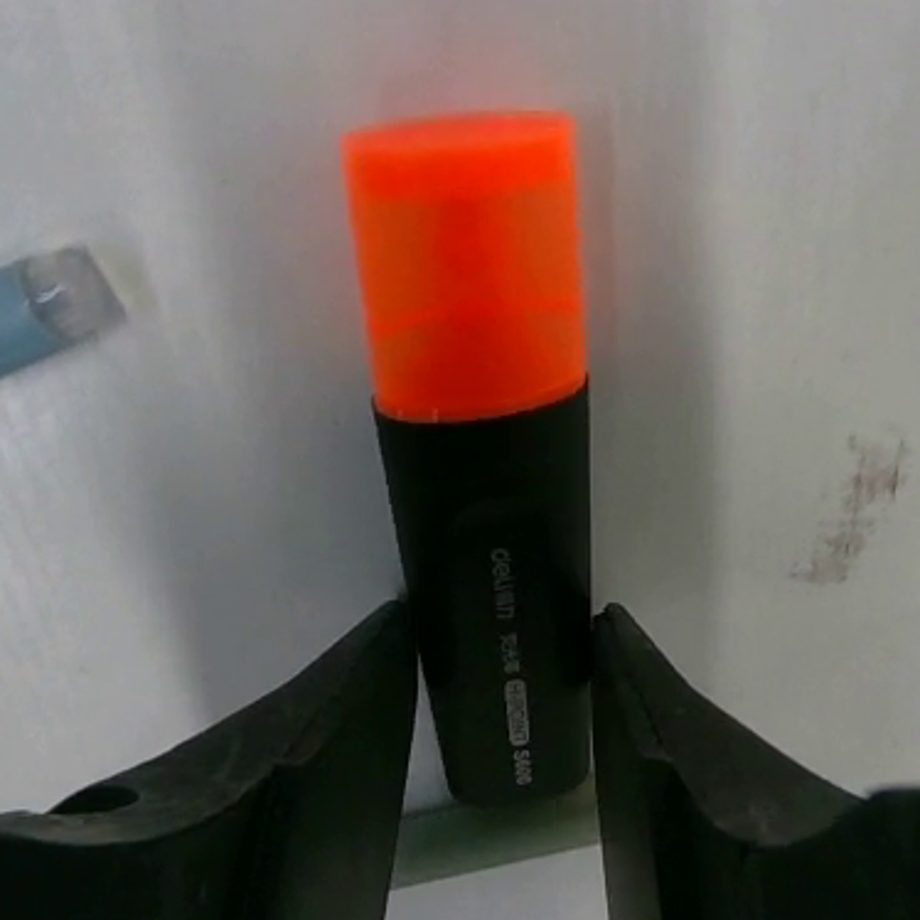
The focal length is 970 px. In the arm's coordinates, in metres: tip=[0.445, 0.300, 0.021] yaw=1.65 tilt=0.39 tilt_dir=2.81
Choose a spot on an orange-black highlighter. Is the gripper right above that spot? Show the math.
Orange-black highlighter: at (463, 202)
Spot straight below the gripper: (500, 621)
Offset right in the picture ≈ -0.004 m
Offset up in the picture ≈ 0.067 m
Picture right, in the arm's axes = (cos(yaw), sin(yaw)) = (cos(1.65), sin(1.65)) = (-0.079, 0.997)
Picture up, in the arm's axes = (-sin(yaw), cos(yaw)) = (-0.997, -0.079)
Move = offset right × picture right + offset up × picture up = -0.004 × (-0.079, 0.997) + 0.067 × (-0.997, -0.079) = (-0.066, -0.009) m
New position = tip + move = (0.445, 0.300) + (-0.066, -0.009) = (0.379, 0.291) m
Distance to move = √((-0.066)² + (-0.009)²) = 0.067 m
Lined up (within 0.02 m)? 0.067 ≥ 0.02, so no
